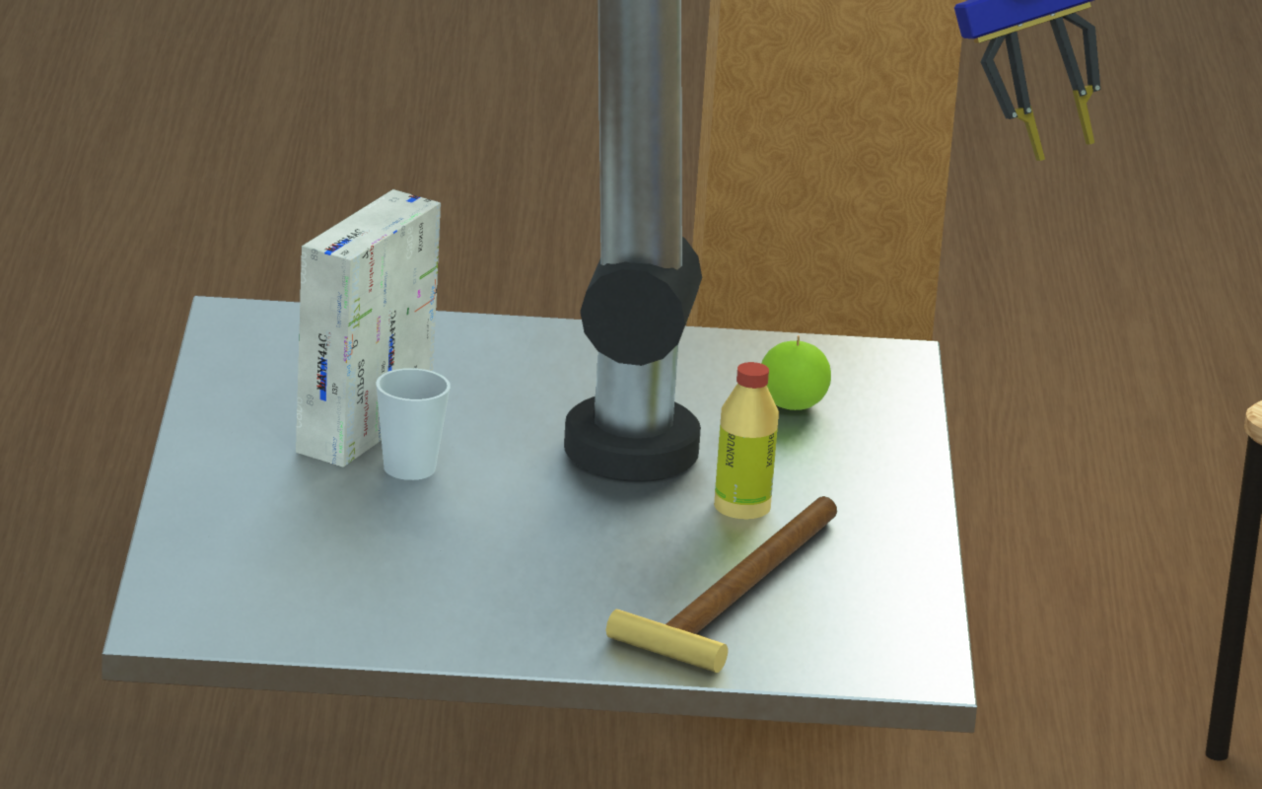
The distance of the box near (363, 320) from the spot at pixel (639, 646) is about 0.5 m.
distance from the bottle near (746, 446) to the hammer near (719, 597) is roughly 0.2 m
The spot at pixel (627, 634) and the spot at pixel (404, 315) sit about 0.5 m from each other.
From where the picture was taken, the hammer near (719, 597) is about 4.0 m away.
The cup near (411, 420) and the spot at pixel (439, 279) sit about 2.3 m from each other.
